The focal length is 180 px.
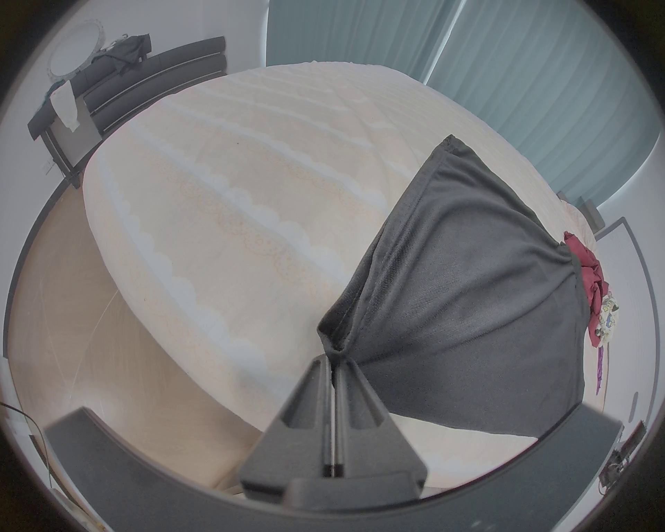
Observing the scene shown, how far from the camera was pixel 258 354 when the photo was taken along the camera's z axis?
91 millimetres

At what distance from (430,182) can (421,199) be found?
3.3 centimetres

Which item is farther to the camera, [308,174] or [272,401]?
[308,174]

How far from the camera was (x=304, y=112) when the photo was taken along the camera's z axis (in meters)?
0.209

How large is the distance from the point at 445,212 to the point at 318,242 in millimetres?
114

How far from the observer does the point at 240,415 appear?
0.078m

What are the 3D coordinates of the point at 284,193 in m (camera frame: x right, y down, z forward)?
(-0.038, -0.059, 0.139)

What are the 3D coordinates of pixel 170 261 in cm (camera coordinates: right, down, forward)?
(-11.2, -0.3, 10.0)

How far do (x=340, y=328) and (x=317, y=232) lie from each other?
69mm

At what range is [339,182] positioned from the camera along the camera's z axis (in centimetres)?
15.6

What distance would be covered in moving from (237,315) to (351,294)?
6.9 cm

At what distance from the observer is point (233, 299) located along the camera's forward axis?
10.0cm

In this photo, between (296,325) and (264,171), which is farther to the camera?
(264,171)

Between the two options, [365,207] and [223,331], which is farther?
[365,207]

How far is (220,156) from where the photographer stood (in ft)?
0.472

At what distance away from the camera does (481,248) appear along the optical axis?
13.4 centimetres

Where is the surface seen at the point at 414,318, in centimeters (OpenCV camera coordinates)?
(5.2, 3.3, 10.4)

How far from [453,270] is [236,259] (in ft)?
0.510

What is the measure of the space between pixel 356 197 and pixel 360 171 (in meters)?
0.039

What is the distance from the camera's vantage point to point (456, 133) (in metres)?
0.325

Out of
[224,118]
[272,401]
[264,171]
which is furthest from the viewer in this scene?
[224,118]

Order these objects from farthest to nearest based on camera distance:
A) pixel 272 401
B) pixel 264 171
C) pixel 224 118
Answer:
1. pixel 224 118
2. pixel 264 171
3. pixel 272 401

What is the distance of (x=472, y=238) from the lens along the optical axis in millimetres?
137
